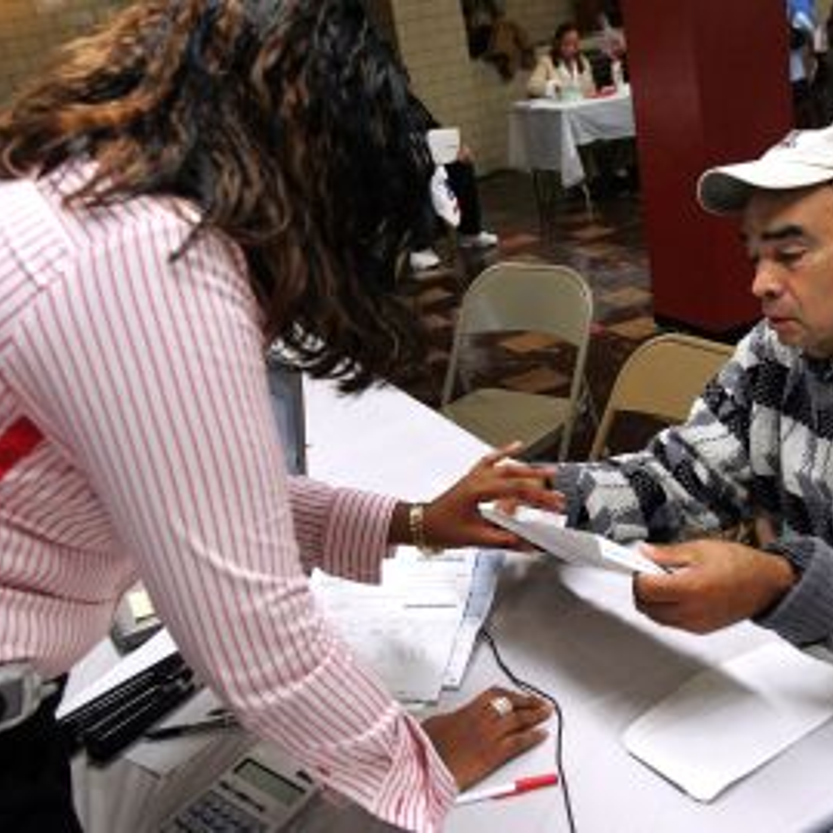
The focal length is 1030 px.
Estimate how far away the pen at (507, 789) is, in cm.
104.3
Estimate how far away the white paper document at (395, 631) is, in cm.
135.4
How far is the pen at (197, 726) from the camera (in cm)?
124.6
